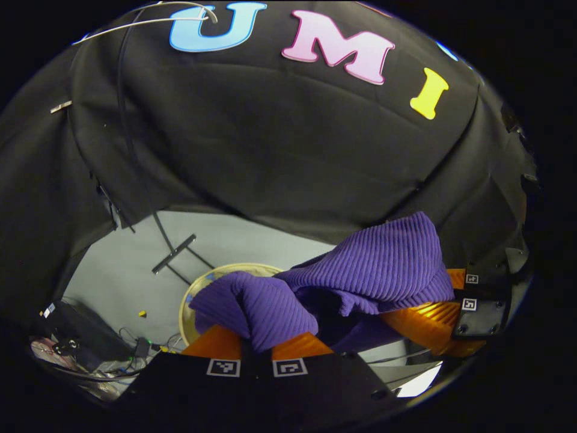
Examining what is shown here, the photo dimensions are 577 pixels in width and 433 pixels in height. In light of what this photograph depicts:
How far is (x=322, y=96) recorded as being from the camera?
496 millimetres

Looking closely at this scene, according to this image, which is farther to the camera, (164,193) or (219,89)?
(164,193)

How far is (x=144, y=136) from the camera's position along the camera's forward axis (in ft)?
1.796

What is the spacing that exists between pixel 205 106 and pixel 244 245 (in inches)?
27.51

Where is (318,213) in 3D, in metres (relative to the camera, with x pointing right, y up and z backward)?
(0.137, 0.017, -0.852)

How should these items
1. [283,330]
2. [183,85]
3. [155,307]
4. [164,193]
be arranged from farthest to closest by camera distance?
[164,193]
[155,307]
[183,85]
[283,330]

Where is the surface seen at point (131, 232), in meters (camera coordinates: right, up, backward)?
(-0.969, -0.111, -0.902)

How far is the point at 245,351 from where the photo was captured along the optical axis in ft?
0.240

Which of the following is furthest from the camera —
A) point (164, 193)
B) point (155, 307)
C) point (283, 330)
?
point (164, 193)

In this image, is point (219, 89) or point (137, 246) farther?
point (137, 246)

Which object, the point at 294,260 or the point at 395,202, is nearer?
the point at 395,202

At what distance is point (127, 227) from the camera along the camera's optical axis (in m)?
0.927

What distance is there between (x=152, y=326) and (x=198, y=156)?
87.2cm

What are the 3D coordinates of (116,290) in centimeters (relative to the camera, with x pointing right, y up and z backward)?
(-87.8, -44.8, -63.0)

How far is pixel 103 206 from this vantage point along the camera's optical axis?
0.785 m

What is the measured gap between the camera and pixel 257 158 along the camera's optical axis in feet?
2.223

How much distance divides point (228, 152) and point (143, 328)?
0.961m

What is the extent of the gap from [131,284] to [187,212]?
56.3cm

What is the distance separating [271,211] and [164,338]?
0.844 m

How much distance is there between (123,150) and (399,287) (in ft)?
3.210

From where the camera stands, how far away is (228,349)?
0.072m

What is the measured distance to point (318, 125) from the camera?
1.882ft

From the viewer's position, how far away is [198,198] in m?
0.857
